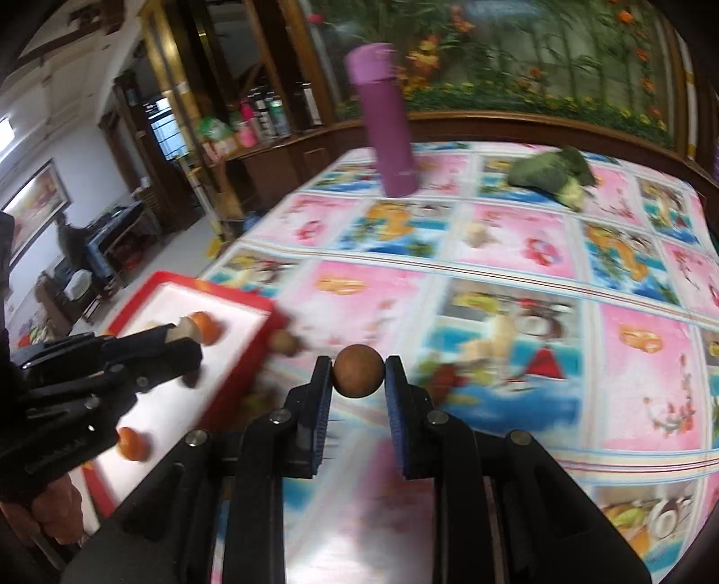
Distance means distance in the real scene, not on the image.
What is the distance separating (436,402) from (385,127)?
12.75 inches

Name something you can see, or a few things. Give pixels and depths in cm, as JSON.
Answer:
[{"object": "brown ball", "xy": [358, 371], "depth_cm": 11.1}, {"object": "tabletop", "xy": [517, 234], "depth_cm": 25.8}]

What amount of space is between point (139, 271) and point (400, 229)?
145.64 inches

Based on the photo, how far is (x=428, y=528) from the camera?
10.7 cm

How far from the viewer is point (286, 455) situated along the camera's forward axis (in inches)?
2.65

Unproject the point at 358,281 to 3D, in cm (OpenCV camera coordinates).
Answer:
(0.2, -1.4, 26.8)

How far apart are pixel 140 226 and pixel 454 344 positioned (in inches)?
173.71

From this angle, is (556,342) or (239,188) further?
(239,188)

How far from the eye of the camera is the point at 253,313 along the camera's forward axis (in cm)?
26.0

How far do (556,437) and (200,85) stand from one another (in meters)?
2.38

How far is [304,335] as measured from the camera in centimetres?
23.6

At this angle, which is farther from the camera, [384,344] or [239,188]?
[239,188]

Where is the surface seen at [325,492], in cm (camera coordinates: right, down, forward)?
(-1.8, 11.9, 13.6)

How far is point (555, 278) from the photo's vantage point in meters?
0.20

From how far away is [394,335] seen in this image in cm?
21.1

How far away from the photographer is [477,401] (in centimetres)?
15.5

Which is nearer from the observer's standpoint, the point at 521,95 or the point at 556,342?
the point at 556,342

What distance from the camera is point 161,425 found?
18.5 centimetres
